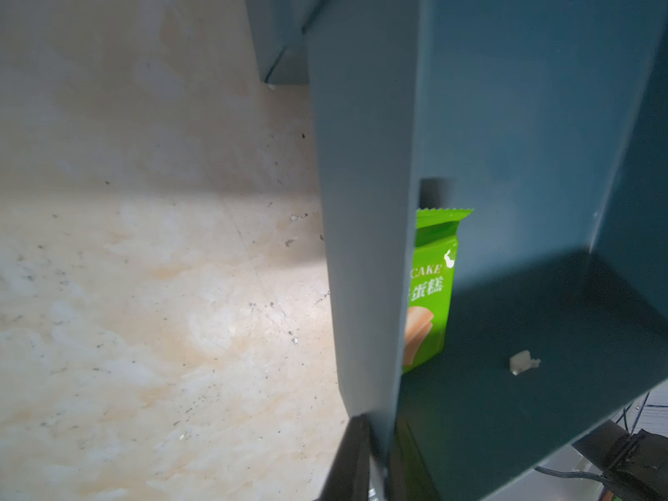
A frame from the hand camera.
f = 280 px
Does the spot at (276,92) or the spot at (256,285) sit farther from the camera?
The spot at (256,285)

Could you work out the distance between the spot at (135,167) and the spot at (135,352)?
9.3 centimeters

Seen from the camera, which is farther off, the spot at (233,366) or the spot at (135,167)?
The spot at (233,366)

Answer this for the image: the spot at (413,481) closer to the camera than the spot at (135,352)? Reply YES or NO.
YES

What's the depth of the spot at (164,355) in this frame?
17.1 centimeters

